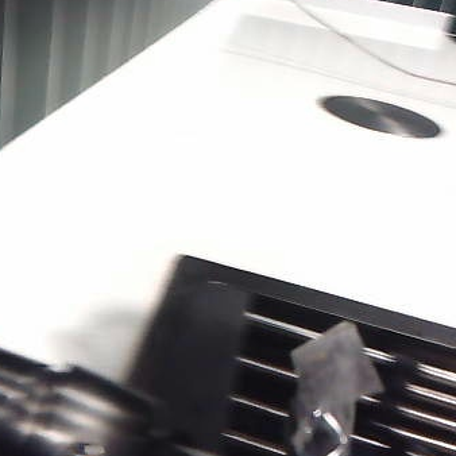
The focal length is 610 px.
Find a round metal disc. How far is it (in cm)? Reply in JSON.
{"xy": [371, 114], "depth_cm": 85.3}
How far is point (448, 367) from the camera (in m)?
0.366
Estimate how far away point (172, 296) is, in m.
0.369
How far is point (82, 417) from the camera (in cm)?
15.8
